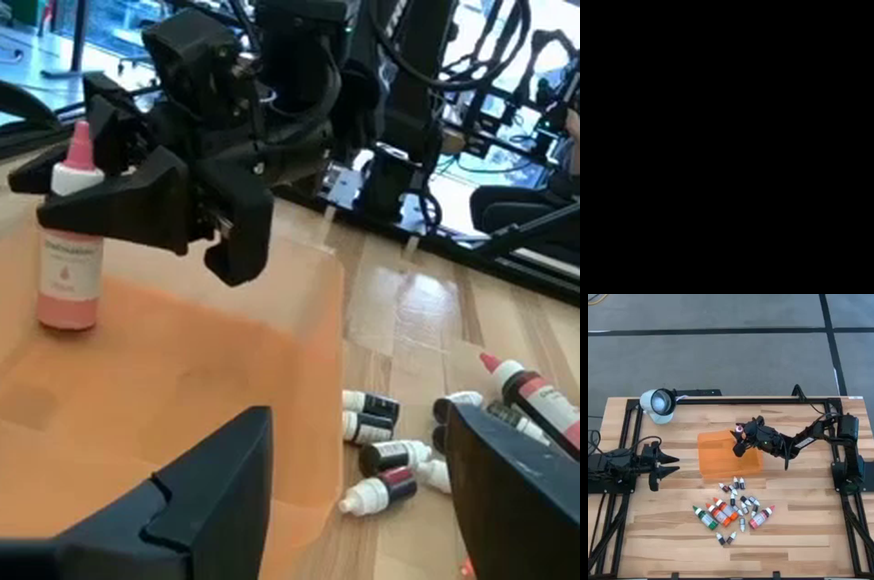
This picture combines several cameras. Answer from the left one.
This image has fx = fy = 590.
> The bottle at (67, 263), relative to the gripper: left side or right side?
Left, judging by the image.
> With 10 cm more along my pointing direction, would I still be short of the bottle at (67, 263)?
Yes
